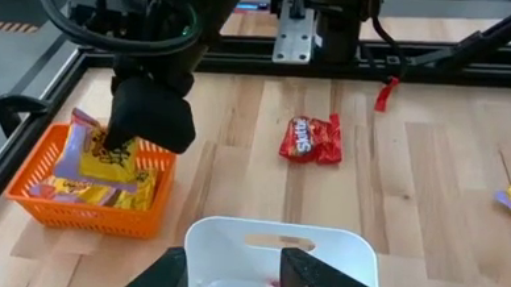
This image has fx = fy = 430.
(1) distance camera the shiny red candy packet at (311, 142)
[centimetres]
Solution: 47.3
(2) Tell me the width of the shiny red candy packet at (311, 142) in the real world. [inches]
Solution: 2.5
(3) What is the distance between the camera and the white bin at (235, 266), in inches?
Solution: 14.5
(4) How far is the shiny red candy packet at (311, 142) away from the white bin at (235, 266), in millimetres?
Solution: 184
